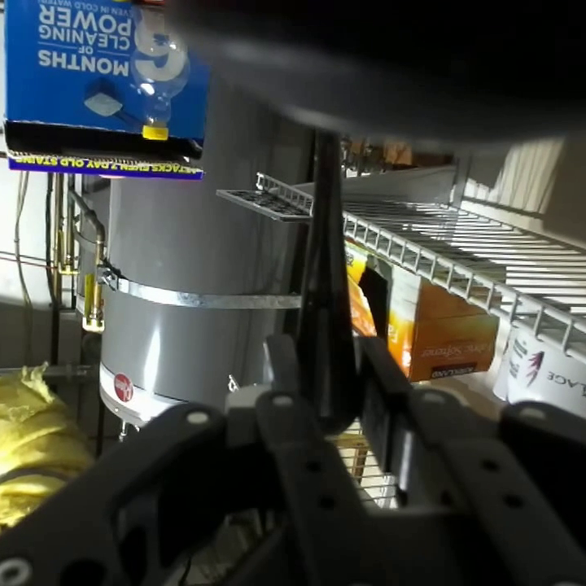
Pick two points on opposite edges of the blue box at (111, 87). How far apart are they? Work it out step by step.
True span ≈ 28.6 cm
Opposite edges: (7, 83), (207, 91)
Span in the image = √((207 − 7)² + (91 − 83)²) = 200 px
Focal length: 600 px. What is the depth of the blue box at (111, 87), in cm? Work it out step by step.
Distance = focal length × true span ÷ span in the image = 600 × 28.6 ÷ 200 = 85.8 cm
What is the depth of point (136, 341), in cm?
148.0
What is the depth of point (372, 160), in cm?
113.2
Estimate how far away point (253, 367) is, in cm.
150.0
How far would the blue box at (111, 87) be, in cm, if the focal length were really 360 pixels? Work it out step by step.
Distance = focal length × true span ÷ span in the image = 360 × 28.6 ÷ 200 = 51.5 cm
